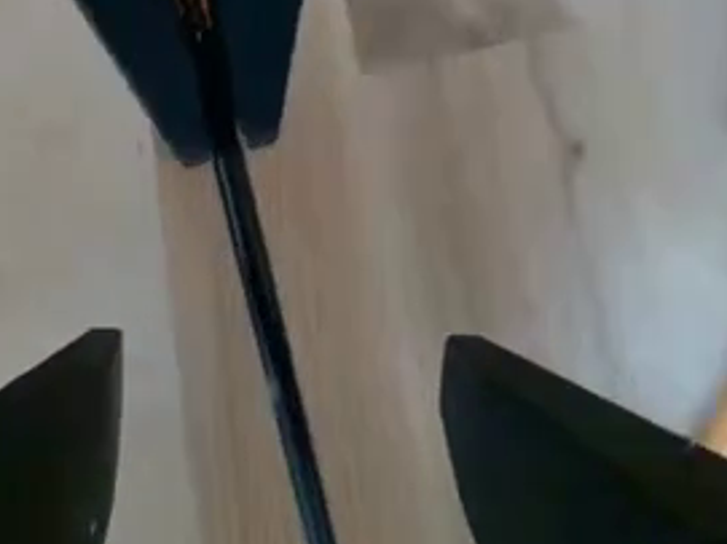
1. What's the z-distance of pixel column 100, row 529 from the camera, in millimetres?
In this image, the depth of pixel column 100, row 529 is roughly 94 mm.
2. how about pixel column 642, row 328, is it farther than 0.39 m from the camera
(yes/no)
no
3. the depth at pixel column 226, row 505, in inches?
The z-distance from the camera to pixel column 226, row 505 is 6.3 in.
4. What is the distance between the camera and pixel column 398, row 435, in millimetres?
The z-distance from the camera to pixel column 398, row 435 is 160 mm.
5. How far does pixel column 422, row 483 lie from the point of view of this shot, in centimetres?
From where the picture was taken, pixel column 422, row 483 is about 15.8 cm away.
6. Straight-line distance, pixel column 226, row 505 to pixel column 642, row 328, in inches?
The straight-line distance between pixel column 226, row 505 and pixel column 642, row 328 is 3.1 in.
